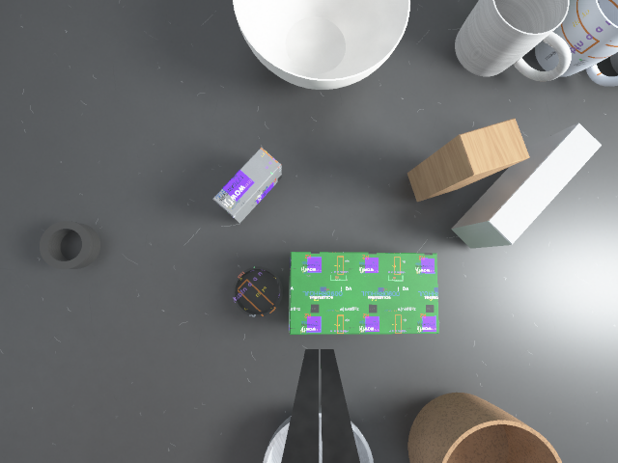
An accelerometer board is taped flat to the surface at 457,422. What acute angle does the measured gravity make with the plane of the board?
about 1°
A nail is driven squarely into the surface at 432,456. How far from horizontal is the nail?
about 1°
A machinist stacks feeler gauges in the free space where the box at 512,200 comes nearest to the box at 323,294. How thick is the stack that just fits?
about 50 mm
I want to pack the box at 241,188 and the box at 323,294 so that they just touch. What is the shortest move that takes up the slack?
about 61 mm
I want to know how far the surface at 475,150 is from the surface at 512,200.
about 81 mm
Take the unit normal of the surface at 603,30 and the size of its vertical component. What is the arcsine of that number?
about 0°
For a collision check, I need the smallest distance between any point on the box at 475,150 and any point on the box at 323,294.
about 59 mm
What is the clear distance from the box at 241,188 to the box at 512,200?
about 195 mm
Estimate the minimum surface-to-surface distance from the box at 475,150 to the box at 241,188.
about 139 mm
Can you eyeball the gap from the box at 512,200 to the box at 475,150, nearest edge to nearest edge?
about 25 mm
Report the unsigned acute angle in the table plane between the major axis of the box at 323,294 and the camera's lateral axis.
about 0°
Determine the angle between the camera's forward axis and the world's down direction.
about 7°
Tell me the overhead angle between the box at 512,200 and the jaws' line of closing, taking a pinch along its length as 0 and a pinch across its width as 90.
about 45°
